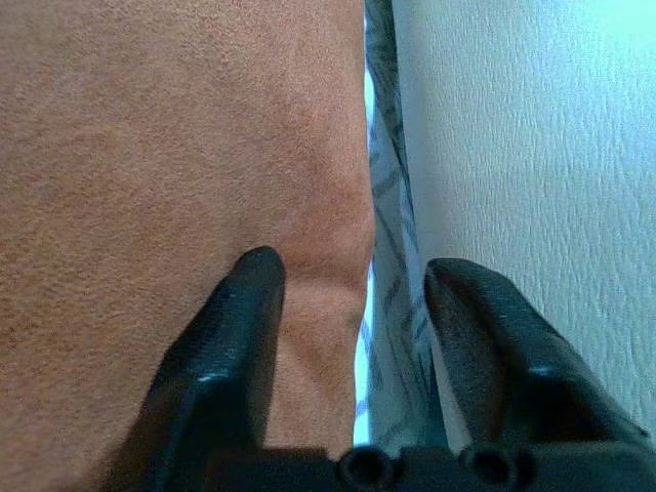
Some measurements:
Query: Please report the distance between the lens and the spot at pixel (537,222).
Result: 14.1 cm
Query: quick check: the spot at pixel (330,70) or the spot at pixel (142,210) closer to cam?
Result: The spot at pixel (142,210)
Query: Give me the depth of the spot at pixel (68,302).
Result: 7.4 cm
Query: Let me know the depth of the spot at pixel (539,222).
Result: 14.1 cm
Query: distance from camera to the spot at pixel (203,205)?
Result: 9.4 cm
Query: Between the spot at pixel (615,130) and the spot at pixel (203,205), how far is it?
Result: 12.4 cm
